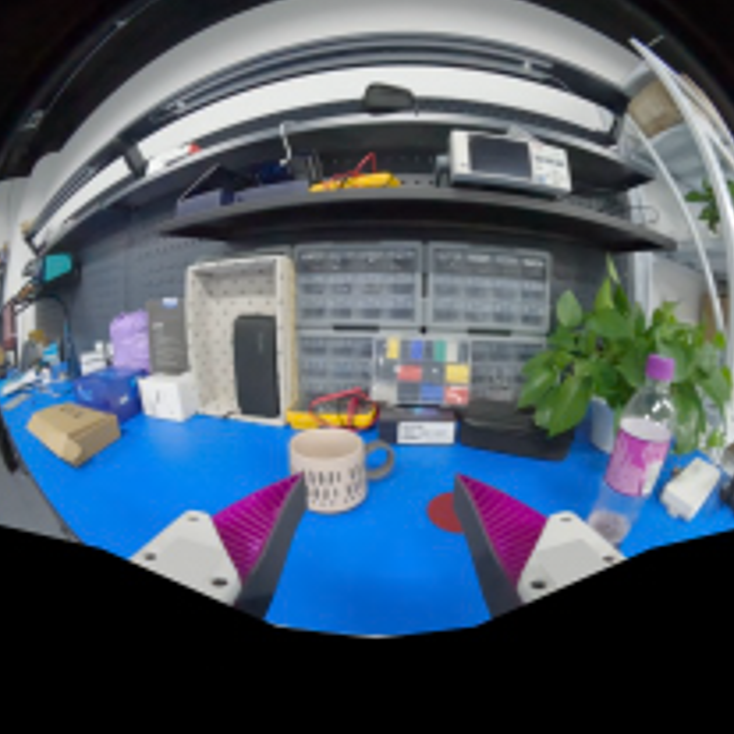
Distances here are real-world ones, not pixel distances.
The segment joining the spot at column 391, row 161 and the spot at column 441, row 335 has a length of 49.3 cm.
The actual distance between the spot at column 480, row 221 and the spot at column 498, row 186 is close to 21.6 cm.
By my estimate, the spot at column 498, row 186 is 42.3 cm from the camera.
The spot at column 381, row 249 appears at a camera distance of 60.5 cm.
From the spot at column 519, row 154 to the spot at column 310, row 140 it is 47.9 cm.
